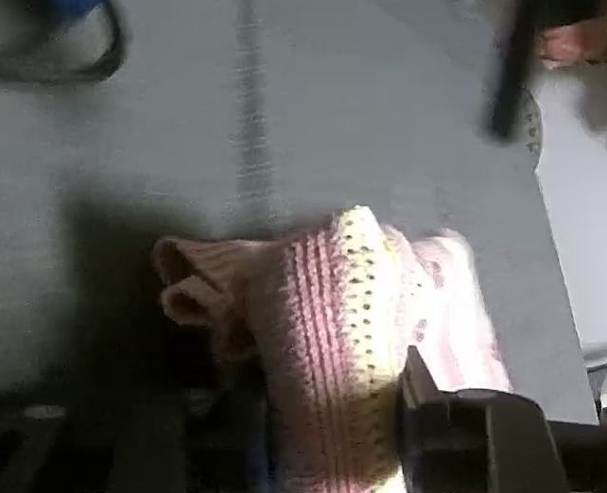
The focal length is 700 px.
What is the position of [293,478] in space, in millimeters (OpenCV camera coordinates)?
(-2, 43, 125)

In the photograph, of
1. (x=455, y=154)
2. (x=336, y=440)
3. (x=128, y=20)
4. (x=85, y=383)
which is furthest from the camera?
(x=455, y=154)

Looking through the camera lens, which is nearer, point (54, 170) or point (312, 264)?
point (312, 264)

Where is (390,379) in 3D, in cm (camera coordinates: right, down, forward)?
(1.5, 2.4, 12.3)

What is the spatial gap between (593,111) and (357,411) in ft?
5.78

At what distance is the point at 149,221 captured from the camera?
0.18m

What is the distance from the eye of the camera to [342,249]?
12.7cm

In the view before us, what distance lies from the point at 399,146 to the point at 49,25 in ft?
0.78

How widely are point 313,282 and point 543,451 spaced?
5.5 centimetres

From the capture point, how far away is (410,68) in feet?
1.40

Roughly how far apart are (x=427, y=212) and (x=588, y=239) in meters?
1.49

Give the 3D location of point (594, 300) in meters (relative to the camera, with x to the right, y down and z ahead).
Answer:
(0.744, 0.147, 1.716)

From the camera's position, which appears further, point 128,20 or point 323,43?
point 323,43

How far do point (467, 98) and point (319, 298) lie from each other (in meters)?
0.45

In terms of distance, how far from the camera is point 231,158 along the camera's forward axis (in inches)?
8.91

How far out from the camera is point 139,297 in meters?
0.17

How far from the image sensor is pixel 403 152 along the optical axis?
0.37 metres

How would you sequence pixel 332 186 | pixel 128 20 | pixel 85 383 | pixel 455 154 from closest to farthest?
pixel 85 383 → pixel 128 20 → pixel 332 186 → pixel 455 154

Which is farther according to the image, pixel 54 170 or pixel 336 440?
pixel 54 170

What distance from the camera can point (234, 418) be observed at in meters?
0.10

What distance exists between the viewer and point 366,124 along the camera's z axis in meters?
0.34

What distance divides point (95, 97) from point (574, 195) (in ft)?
5.66

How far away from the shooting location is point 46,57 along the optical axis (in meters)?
0.16
